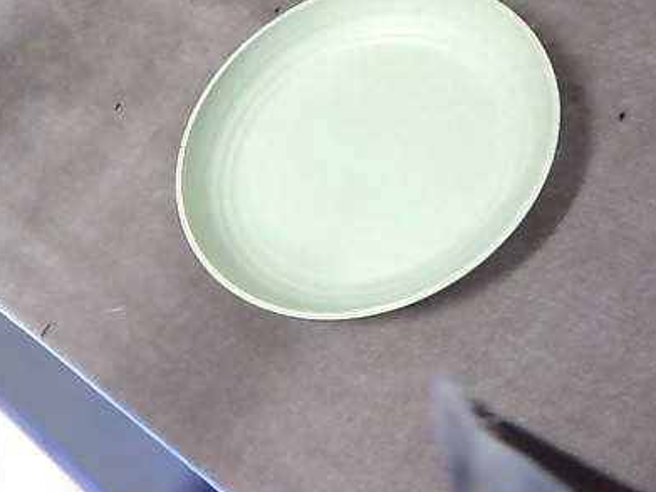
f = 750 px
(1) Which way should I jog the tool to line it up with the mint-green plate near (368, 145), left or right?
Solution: right
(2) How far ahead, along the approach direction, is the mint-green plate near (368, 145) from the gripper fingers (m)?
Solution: 0.290 m
